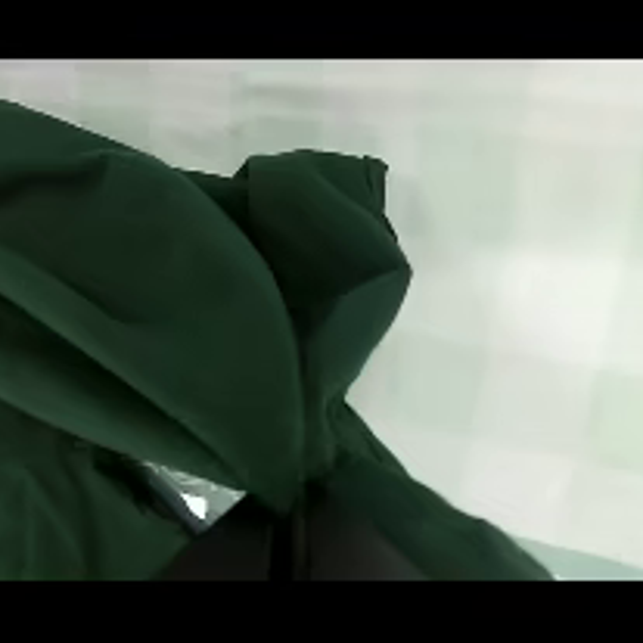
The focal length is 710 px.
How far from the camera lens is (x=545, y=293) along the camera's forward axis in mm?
279

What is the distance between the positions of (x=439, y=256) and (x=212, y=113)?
0.113 m

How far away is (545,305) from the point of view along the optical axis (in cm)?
28.0

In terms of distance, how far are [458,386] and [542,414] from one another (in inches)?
1.37

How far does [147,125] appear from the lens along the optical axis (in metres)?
0.318

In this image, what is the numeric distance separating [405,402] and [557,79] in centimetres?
14.0

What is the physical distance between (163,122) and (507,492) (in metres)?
0.221

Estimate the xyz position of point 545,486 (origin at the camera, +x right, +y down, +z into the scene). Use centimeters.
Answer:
(9.4, 7.0, 30.3)

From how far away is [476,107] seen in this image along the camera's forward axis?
0.268 m

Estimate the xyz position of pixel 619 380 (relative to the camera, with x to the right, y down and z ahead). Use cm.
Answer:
(11.3, 2.3, 27.9)

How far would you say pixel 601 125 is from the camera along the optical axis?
10.04 inches

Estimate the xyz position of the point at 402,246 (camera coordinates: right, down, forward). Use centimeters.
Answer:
(3.2, -3.0, 29.1)

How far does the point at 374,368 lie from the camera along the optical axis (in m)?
0.315

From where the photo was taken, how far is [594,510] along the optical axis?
29.9 cm

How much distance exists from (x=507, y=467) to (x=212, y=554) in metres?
0.198

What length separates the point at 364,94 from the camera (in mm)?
280

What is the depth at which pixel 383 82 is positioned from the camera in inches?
10.87

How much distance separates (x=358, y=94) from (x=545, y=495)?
182 millimetres
